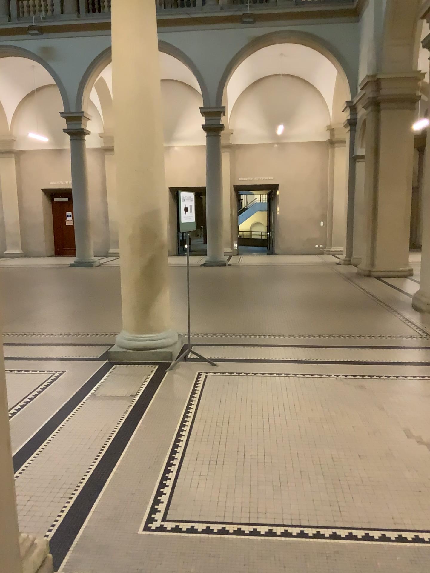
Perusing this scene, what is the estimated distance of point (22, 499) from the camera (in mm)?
2641

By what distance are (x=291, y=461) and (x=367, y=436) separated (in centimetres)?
67

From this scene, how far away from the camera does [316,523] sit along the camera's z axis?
2.41 meters

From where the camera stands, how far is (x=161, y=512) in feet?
8.28

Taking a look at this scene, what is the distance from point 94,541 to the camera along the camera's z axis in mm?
2312

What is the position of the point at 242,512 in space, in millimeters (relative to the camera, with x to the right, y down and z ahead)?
(147, 1230, 2514)

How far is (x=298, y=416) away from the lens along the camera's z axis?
12.1ft

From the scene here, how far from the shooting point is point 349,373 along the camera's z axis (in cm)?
459

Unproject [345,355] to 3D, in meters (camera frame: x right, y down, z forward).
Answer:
(1.38, 0.80, 5.00)

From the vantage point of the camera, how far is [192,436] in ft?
11.1

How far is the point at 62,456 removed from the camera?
3.11 m

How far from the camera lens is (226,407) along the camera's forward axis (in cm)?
389

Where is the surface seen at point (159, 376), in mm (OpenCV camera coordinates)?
(-539, 939, 4656)

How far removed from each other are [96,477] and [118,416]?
0.87 meters

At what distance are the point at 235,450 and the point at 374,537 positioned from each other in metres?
1.09
